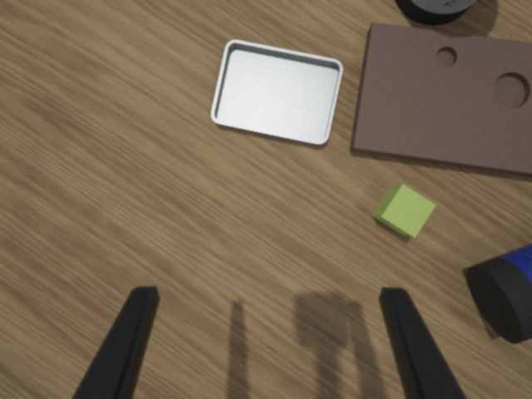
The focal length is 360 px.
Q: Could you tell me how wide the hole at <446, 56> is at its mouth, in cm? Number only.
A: 1.3
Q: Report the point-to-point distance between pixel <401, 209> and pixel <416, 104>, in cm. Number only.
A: 6.7
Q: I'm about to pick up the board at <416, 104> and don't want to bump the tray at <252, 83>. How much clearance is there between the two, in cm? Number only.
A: 1.3
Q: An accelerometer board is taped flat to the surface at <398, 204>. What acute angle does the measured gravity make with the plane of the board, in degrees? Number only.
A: 90
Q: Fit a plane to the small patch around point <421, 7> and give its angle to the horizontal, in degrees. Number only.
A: 89
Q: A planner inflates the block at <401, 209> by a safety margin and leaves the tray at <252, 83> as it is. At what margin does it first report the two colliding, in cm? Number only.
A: 5.2
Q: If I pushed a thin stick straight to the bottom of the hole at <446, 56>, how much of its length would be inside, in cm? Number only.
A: 0.5
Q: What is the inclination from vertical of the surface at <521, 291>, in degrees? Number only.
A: 64
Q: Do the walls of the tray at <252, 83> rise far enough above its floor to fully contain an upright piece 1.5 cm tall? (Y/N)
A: N
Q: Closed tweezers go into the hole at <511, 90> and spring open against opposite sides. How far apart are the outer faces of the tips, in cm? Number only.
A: 2.3
